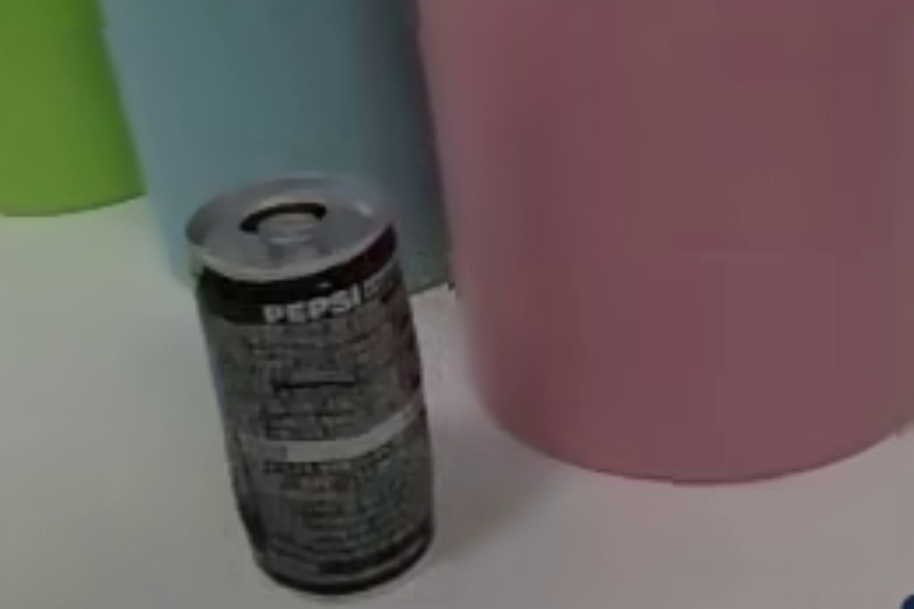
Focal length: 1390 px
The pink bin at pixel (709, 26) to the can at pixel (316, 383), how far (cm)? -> 12.8
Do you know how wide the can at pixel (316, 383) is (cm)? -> 5.2
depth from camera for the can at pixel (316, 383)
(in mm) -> 339
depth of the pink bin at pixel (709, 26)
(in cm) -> 32.8
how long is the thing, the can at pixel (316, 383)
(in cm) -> 11.1
